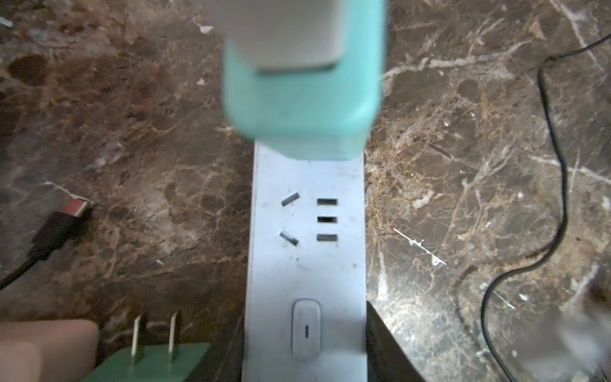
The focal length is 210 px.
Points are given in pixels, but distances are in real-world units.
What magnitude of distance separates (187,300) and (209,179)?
0.054 metres

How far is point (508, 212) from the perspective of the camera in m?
0.132

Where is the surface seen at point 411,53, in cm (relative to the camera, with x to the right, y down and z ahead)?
(7.2, -8.5, 14.0)

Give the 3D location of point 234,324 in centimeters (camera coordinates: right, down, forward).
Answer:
(-2.5, 4.5, 7.7)

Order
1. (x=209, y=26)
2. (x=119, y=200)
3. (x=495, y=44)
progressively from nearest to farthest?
(x=119, y=200) < (x=209, y=26) < (x=495, y=44)

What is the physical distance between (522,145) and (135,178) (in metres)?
0.231

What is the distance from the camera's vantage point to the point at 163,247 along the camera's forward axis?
0.331 ft

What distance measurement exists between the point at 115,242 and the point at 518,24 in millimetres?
291

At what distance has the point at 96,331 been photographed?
0.090 metres

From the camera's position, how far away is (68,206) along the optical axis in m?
0.095

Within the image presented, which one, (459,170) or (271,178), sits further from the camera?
(459,170)

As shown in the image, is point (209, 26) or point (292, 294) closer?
point (292, 294)

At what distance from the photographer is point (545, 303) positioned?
0.412ft

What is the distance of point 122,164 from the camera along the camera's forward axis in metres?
0.104

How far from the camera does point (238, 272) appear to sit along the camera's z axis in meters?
0.104

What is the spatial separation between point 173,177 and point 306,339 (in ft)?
0.300

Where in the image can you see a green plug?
(149, 360)

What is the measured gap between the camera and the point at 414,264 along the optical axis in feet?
0.386
